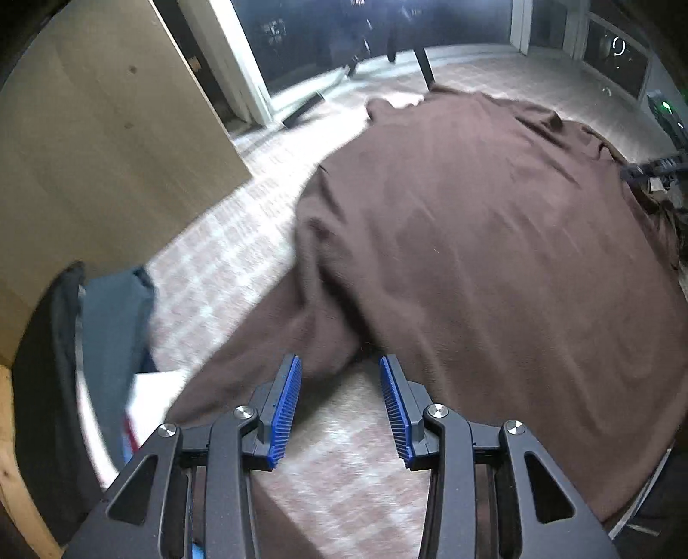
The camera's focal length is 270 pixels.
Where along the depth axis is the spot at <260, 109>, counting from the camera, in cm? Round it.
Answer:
Around 32cm
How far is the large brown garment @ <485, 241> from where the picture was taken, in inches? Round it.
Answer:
Around 7in
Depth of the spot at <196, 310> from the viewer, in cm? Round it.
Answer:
Around 23cm
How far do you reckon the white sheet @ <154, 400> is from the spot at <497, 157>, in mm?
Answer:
Around 409mm
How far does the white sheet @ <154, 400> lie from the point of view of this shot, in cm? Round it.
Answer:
Around 18cm
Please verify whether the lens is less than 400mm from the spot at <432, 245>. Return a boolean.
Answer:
True
